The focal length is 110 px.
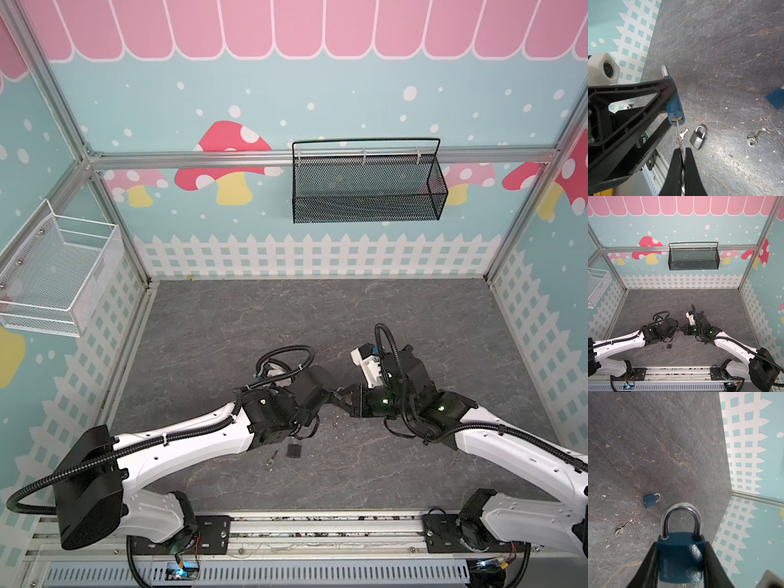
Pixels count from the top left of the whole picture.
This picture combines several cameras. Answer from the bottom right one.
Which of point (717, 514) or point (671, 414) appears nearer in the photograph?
point (671, 414)

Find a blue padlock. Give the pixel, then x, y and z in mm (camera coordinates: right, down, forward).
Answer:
(681, 559), at (-4, 50, 85)

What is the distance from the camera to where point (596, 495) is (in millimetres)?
166

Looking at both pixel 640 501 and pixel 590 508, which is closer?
pixel 590 508

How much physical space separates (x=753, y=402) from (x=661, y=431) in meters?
0.396

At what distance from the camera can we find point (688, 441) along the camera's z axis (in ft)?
1.037

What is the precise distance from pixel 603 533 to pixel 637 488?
9.4cm

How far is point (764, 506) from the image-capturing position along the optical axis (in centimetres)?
71.7

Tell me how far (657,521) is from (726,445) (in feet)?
1.704

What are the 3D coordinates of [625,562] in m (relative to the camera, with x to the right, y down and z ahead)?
(-0.129, 0.144, 0.227)

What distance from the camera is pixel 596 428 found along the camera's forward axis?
15.0 cm

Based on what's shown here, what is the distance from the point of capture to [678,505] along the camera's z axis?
80 millimetres

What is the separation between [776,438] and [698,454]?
354mm

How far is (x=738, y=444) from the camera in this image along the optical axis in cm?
55.8

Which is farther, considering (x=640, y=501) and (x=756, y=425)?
(x=756, y=425)

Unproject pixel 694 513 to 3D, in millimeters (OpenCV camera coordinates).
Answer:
(6, 16, 83)

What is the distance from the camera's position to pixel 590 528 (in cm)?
16.7

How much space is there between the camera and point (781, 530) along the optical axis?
612 millimetres
